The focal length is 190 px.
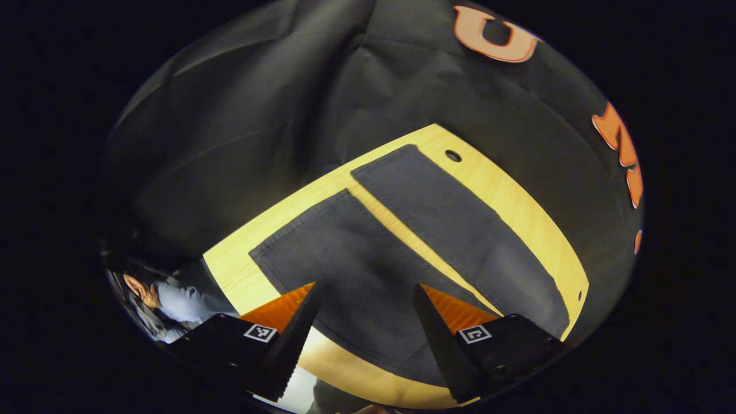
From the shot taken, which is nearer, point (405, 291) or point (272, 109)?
point (405, 291)

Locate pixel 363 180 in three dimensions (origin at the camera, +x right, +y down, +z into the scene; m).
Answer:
(-0.009, -0.071, 0.378)

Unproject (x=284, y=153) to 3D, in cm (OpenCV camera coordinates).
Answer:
(-35.7, -27.4, 69.9)

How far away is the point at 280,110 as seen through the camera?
516 mm

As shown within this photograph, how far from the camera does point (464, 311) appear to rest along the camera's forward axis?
0.088m

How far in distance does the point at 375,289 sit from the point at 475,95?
0.681 metres

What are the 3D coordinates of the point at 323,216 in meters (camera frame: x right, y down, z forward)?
(-0.078, 0.013, 0.317)

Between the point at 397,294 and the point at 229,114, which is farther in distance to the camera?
the point at 229,114

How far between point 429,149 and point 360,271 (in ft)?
1.399

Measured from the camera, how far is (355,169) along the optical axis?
39.2 centimetres

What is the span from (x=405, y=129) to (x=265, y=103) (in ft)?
1.854

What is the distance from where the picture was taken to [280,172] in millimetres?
773

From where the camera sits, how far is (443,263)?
0.298 meters

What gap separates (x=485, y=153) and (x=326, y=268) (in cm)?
65.3

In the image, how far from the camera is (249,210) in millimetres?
797

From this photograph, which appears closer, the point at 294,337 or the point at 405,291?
the point at 294,337

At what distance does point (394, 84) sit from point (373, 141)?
310 mm

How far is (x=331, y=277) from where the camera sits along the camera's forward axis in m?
0.258

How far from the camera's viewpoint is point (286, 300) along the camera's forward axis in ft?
0.356

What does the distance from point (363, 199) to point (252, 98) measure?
1.717 ft

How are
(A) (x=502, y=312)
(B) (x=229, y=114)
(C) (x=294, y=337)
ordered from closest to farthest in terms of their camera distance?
(C) (x=294, y=337), (A) (x=502, y=312), (B) (x=229, y=114)

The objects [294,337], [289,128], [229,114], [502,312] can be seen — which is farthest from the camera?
[289,128]

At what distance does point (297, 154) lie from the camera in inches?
30.01
